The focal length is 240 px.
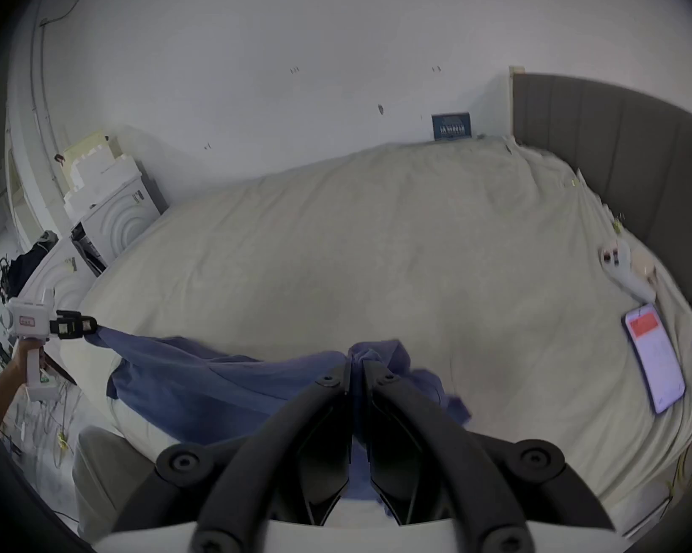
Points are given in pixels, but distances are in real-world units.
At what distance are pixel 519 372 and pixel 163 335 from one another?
2.096 ft

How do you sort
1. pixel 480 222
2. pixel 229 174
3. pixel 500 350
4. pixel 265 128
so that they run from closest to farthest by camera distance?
pixel 500 350 < pixel 480 222 < pixel 265 128 < pixel 229 174

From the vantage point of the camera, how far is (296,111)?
0.944m

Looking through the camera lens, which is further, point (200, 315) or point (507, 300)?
point (200, 315)

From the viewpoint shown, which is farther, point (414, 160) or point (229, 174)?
point (229, 174)

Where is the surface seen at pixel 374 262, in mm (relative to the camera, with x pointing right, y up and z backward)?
(49, 24, -416)

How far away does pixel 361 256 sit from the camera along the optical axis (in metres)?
0.437

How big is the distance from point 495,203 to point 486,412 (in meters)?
0.414

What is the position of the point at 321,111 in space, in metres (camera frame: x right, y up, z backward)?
(-0.127, 0.758, -0.932)

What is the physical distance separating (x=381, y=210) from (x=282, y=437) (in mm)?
522

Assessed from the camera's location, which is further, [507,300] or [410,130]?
[410,130]

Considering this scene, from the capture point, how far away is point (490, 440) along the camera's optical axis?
5.4cm

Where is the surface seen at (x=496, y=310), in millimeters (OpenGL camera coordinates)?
(203, -49, -282)

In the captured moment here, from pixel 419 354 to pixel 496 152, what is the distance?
72.9 cm

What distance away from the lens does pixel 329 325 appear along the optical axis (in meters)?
0.350

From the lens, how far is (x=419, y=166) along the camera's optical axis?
674 millimetres

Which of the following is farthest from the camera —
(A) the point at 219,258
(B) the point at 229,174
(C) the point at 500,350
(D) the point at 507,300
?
(B) the point at 229,174

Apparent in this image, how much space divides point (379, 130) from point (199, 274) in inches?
37.04

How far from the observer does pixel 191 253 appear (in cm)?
66.1

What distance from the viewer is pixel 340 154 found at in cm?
107.0

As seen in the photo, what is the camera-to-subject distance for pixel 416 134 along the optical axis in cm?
94.0

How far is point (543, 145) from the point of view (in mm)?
518

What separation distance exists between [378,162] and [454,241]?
0.538m
